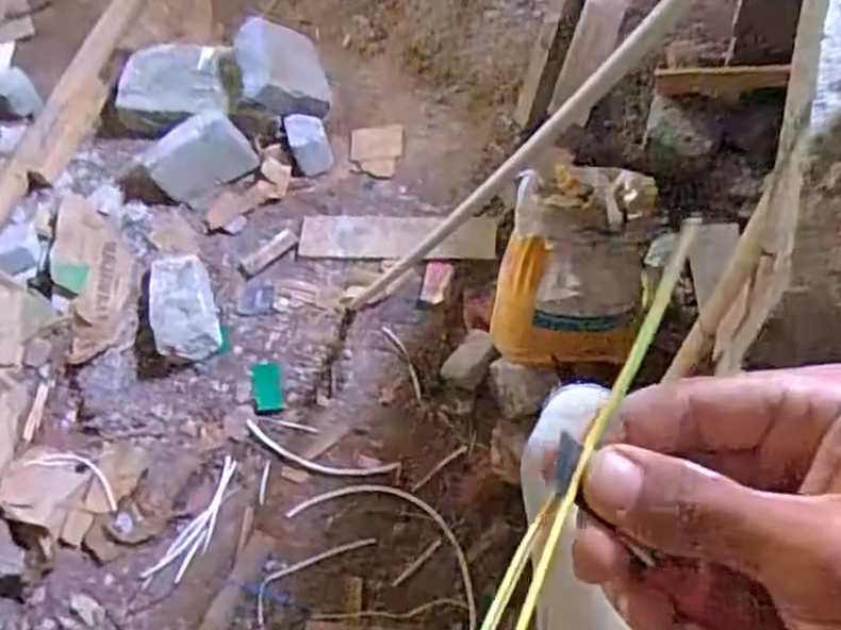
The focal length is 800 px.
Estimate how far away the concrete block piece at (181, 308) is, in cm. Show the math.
Endpoints: (176, 255), (193, 361)
Actual size: about 20.8 cm
Size in the image = sqrt((193 - 176)^2 + (361 - 255)^2) = 107 px
Depth = focal length * actual size / size in the image = 800 * 20.8 / 107 = 155.5 cm
